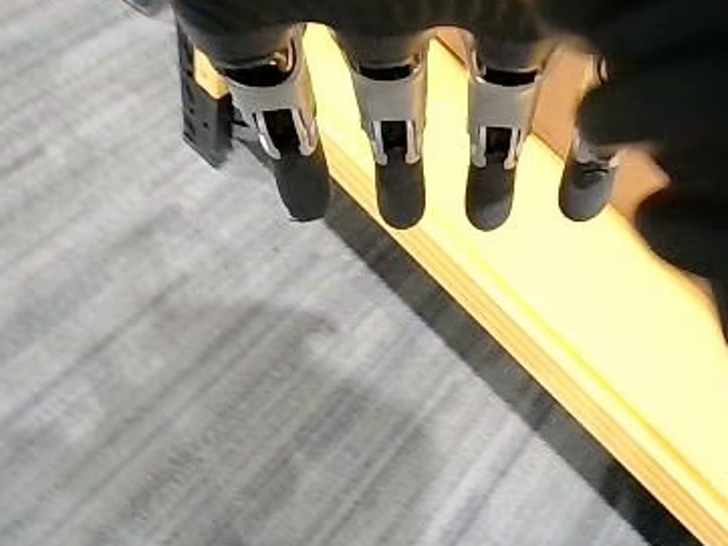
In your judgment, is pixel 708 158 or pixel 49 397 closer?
pixel 708 158

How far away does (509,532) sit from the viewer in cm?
58.3

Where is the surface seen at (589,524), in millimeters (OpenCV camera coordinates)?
(238, 266, 604)

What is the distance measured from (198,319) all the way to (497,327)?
281 millimetres

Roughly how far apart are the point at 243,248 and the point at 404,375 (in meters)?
0.205

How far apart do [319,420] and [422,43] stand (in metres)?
0.516

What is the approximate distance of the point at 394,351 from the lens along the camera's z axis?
2.047 ft

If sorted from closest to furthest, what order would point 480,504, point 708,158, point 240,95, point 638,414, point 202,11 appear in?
1. point 708,158
2. point 202,11
3. point 240,95
4. point 638,414
5. point 480,504

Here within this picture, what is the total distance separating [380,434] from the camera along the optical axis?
1.935ft

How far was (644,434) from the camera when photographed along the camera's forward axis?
44.6 centimetres

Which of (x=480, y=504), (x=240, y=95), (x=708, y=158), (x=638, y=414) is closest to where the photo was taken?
(x=708, y=158)

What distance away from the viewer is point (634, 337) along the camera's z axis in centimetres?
47.2

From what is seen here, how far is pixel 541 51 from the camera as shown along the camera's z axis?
0.339 ft

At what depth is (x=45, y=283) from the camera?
57.8 cm

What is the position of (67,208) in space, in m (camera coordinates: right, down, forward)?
(-0.269, -0.057, 0.606)

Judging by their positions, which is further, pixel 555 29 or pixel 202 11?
pixel 202 11

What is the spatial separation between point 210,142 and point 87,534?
36.9cm

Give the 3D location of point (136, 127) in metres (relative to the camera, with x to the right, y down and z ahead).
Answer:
(-0.222, -0.142, 0.650)

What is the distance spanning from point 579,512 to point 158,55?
25.79 inches

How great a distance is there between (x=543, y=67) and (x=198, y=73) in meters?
0.497

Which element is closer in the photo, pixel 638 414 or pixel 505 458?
pixel 638 414

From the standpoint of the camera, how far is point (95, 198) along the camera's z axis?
0.614 metres

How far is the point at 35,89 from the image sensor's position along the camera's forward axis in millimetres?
643
